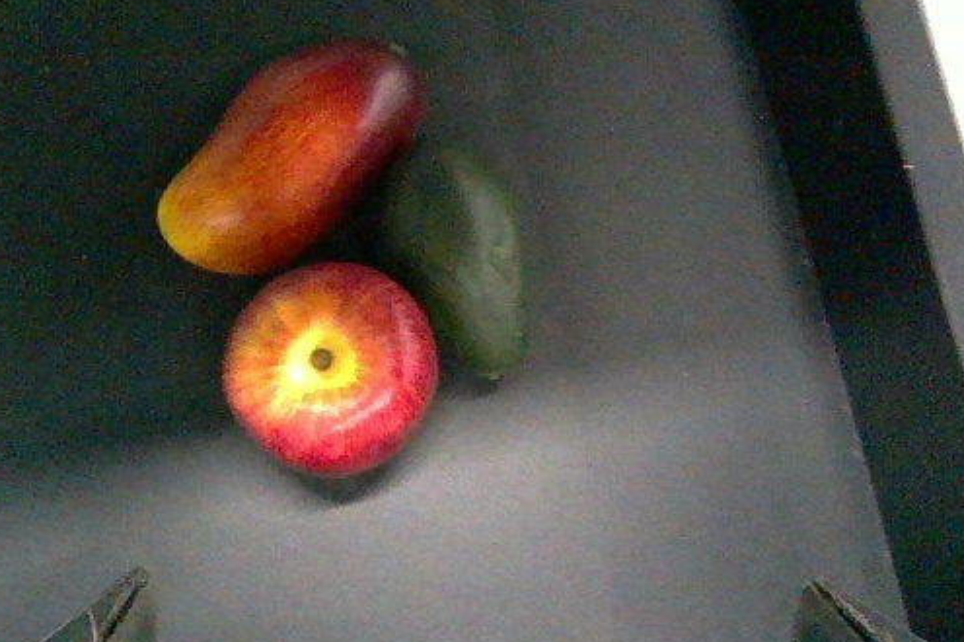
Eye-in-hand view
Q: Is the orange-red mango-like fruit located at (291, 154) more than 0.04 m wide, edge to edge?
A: Yep.
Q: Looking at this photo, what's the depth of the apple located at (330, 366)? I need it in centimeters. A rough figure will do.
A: Approx. 25 cm.
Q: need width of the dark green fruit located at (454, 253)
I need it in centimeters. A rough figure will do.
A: Approx. 5 cm.
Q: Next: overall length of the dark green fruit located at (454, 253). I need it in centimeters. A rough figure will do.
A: Approx. 8 cm.
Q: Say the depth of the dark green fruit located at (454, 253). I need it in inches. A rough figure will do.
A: Approx. 11 in.
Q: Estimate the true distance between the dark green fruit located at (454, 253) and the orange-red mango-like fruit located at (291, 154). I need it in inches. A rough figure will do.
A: Approx. 3 in.
